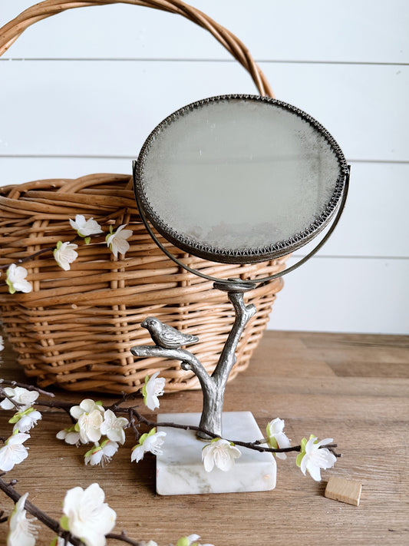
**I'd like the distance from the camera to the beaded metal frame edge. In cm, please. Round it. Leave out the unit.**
55

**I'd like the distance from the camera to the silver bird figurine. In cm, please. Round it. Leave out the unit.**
56

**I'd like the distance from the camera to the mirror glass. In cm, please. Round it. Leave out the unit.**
57

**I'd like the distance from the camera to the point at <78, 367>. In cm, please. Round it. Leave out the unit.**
70

